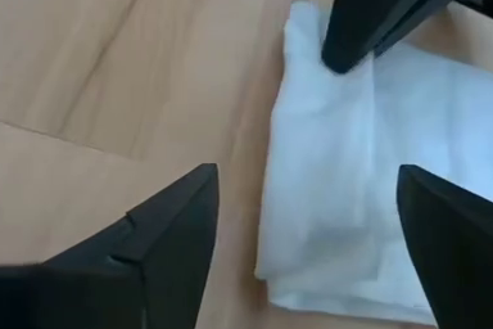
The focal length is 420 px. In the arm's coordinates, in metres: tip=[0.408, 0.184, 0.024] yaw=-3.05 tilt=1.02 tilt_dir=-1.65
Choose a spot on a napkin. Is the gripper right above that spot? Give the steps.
Napkin: pixel (347, 222)
Going straight down, the gripper lands at: (280, 218)
Gap right in the picture ≈ 0.023 m
Gap up in the picture ≈ 0.001 m
Picture right, in the arm's axes = (cos(yaw), sin(yaw)) = (cos(-3.05), sin(-3.05)) = (-0.996, -0.091)
Picture up, in the arm's axes = (-sin(yaw), cos(yaw)) = (0.091, -0.996)
Move = gap right · picture right + gap up · picture up = 0.023 · (-0.996, -0.091) + 0.001 · (0.091, -0.996) = (-0.023, -0.003) m
Target = tip + move = (0.408, 0.184) + (-0.023, -0.003) = (0.385, 0.181) m
Distance to move = √((-0.023)² + (-0.003)²) = 0.023 m
Lined up (within 0.02 m)? 0.023 ≥ 0.02, so no
